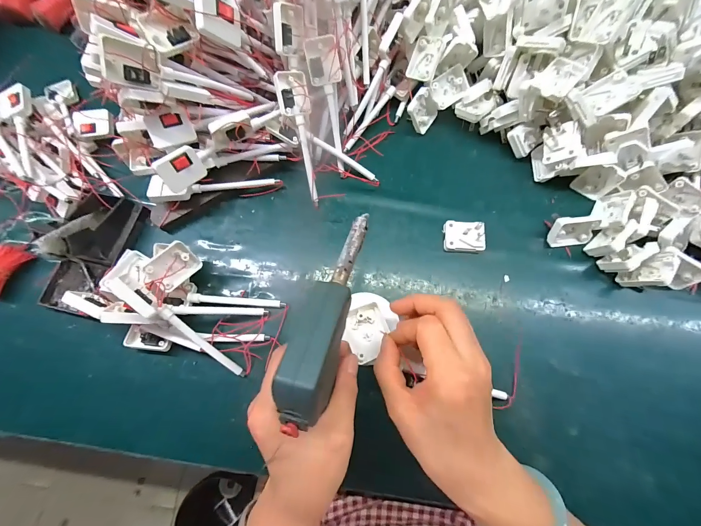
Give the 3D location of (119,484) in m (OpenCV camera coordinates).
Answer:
(-0.701, 0.672, 0.912)

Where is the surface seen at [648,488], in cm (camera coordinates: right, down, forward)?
(29.3, 22.1, 29.5)

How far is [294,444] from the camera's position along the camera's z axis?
0.647ft

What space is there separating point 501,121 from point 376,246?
227mm

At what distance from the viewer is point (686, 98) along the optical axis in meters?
0.368

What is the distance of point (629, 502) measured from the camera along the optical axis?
11.39 inches

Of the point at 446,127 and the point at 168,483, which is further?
the point at 168,483

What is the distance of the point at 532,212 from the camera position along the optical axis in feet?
1.261

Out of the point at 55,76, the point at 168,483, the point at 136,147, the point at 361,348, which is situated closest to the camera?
the point at 361,348

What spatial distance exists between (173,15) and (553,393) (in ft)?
1.815

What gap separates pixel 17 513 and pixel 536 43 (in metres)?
1.666

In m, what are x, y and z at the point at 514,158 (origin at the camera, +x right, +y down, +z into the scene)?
(0.222, -0.142, 0.407)

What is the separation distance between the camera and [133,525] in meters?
0.881

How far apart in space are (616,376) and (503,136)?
31.6cm

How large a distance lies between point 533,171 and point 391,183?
0.189 metres

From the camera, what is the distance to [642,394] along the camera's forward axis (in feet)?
1.052

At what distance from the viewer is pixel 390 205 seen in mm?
395

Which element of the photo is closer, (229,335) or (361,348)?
(361,348)

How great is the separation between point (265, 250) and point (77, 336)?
239 mm

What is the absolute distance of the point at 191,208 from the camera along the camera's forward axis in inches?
15.27

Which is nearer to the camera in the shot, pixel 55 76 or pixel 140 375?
pixel 140 375

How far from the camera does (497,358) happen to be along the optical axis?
33.1 centimetres

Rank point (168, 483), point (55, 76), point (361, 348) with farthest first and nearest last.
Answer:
point (168, 483) → point (55, 76) → point (361, 348)
